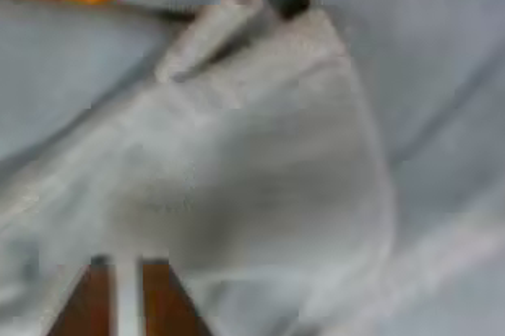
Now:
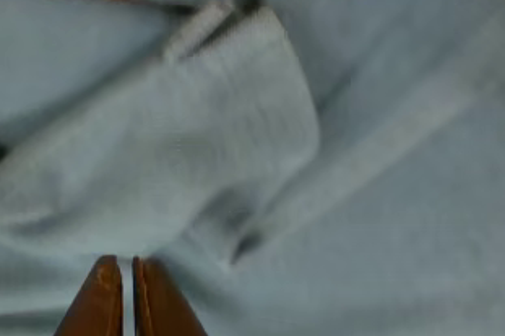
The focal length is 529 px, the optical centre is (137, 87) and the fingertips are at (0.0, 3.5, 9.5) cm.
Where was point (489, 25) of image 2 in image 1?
out of view
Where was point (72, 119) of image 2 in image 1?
[40, 166]
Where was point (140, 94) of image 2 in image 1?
[125, 131]
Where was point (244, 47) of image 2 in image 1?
[278, 67]
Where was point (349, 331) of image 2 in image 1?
out of view
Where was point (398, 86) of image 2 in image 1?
out of view
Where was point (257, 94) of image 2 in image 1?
[299, 137]
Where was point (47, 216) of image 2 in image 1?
[22, 295]
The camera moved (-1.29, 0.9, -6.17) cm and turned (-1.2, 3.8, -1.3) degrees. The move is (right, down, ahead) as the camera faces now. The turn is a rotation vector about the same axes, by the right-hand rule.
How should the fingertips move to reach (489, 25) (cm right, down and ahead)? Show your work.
Match in image 1: out of view, so can't triangulate
Depth ≈ 18.4 cm
Right of the camera ≈ 12.4 cm
Down from the camera ≈ -2.2 cm
Offset = (right, down, depth) - fingertips = (12.4, -2.2, 18.4) - (0.0, 3.5, 9.5) = (12.4, -5.7, 8.9) cm
Between the fingers? no
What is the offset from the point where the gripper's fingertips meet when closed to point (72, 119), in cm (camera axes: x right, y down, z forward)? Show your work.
Match in image 1: (40, 166)
Lens distortion: small
Without the rotation = (40, 166) rotated by (1.2, -3.8, 1.3) degrees = (2, 153)
Parallax in x = 2 - 72 = -70 px
Pixels from centre = 2 - 137 = -135 px
Depth = (focal length · move right - pixels from centre · move ahead) / parallax = (529 · (-1.29) - (-135) · (-6.17)) / (-70) = (-682.41 - 832.95) / (-70) = -1515.36 / (-70) = 21.6 cm
Right of the camera = (x - centre x) · depth / focal length = (72 - 137) · 21.6 / 529 = -2.7 cm
Down from the camera = (y - centre y) · depth / focal length = (119 - 87) · 21.6 / 529 = 1.3 cm
Offset = (right, down, depth) - fingertips = (-2.7, 1.3, 21.6) - (0.0, 3.5, 9.5) = (-2.7, -2.2, 12.1) cm
Between the fingers? no
